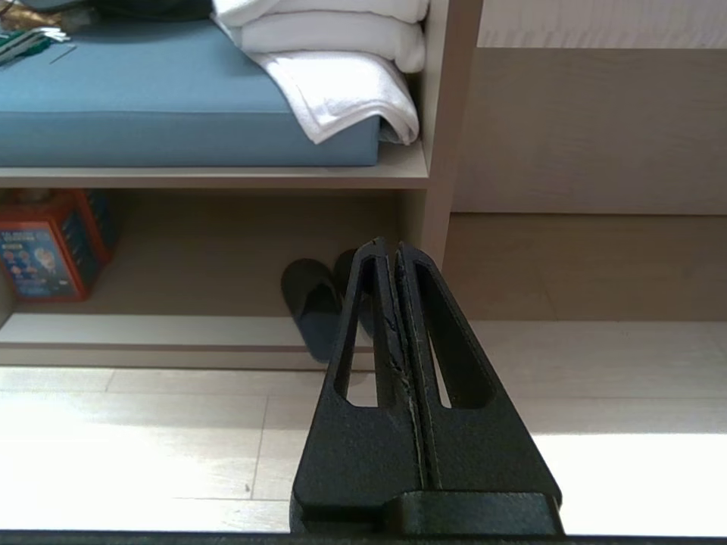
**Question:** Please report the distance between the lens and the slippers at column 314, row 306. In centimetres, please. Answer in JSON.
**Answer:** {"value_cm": 93.6}

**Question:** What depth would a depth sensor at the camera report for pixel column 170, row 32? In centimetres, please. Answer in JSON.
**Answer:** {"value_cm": 81.8}

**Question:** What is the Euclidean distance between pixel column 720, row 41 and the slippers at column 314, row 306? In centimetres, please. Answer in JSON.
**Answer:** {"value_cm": 71.1}

